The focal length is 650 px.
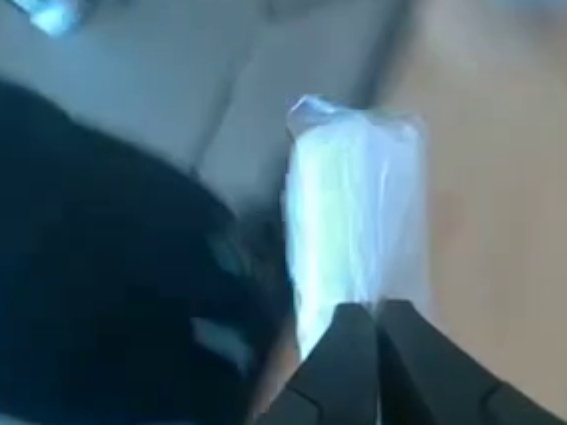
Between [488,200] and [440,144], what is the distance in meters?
0.06

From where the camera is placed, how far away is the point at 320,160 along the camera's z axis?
0.10 metres

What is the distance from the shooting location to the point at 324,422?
0.06m

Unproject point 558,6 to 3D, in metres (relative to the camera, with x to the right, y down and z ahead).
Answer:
(0.170, -0.127, 0.391)

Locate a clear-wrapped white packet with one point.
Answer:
[350, 220]

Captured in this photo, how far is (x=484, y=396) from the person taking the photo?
0.07 meters

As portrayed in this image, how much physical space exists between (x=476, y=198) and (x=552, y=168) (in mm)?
45

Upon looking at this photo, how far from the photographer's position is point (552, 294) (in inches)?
11.81

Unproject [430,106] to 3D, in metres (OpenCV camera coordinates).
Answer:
(0.099, -0.071, 0.429)

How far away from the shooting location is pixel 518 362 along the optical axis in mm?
295

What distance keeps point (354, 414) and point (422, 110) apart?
38.7 centimetres

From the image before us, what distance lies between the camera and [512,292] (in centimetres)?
31.5

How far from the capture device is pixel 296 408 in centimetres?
6.7

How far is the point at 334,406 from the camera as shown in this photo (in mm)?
67
